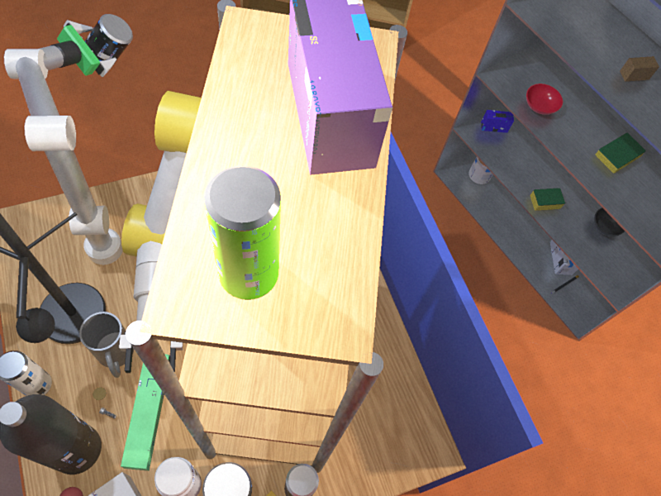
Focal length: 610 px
How much distance lies between the box seen at (337, 85) and the spot at pixel (297, 79), point to point?
8.8 cm
Please give distance of the can seen at (301, 480) from the jar seen at (178, 478).
19.7 cm
I'd like the distance from the camera to the can seen at (301, 480).
97.6 cm
What distance separates the spot at pixel (106, 127) from the camera?
218.1 cm
What's the range from the camera to the box seen at (337, 85)?
52.3 cm
